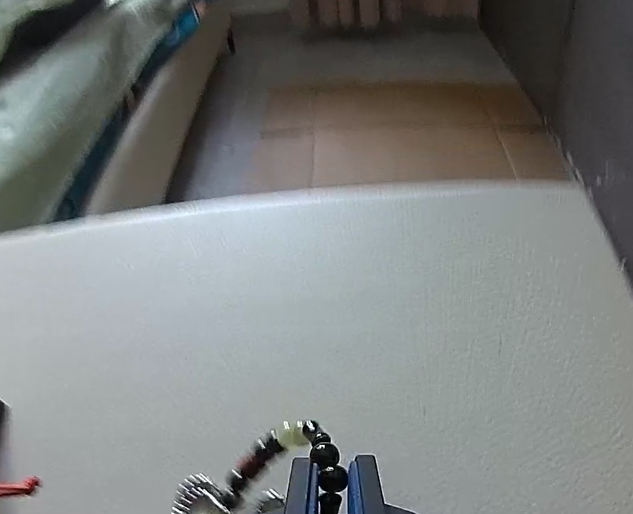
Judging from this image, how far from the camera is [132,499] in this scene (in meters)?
0.155

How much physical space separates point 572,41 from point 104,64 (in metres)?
0.875

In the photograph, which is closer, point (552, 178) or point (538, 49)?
point (552, 178)

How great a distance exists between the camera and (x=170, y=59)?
893mm

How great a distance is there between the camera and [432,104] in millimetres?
1153

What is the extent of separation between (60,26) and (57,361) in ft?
2.114

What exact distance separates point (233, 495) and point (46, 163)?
0.452 meters

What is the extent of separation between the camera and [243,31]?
158.1cm

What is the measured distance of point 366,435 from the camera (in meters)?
0.163

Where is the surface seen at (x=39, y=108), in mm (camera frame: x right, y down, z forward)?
(-310, -183, 471)

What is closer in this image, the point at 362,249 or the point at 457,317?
the point at 457,317

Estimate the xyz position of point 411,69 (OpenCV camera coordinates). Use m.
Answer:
(0.262, -0.544, 1.298)

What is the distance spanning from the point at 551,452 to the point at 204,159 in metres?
1.048

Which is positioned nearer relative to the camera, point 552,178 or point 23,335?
point 23,335

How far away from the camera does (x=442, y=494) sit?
145mm

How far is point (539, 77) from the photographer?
106.3cm

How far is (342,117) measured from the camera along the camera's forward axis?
3.760 feet

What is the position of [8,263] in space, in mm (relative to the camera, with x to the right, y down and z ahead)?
(-190, -4, 257)

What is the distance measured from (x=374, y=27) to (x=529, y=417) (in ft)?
5.290

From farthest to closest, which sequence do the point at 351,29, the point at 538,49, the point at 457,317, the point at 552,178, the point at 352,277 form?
the point at 351,29, the point at 538,49, the point at 552,178, the point at 352,277, the point at 457,317

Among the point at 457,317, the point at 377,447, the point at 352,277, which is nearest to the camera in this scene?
the point at 377,447

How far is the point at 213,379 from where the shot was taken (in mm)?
187
